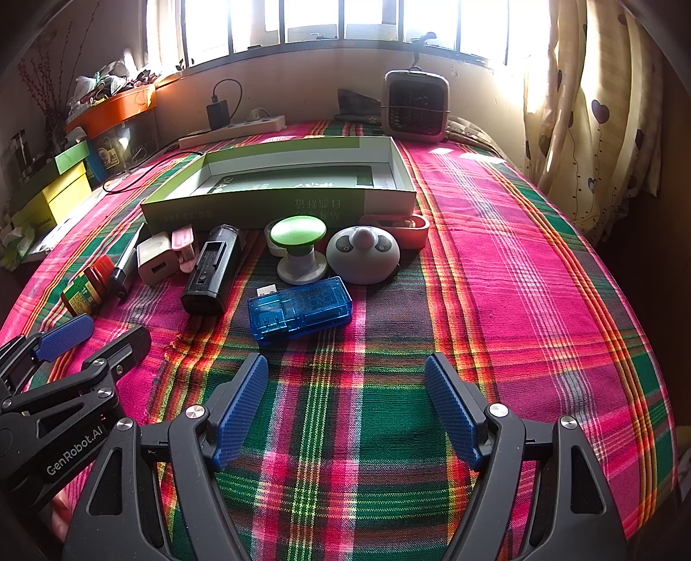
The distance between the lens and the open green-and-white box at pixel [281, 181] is 10.5 inches.
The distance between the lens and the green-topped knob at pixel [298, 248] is 6.0 inches.
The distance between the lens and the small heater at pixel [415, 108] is 14.2 inches.
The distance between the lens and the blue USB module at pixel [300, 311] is 5.2 inches.
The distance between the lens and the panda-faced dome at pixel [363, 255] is 6.2 inches.
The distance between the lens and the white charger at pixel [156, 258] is 6.2 inches.
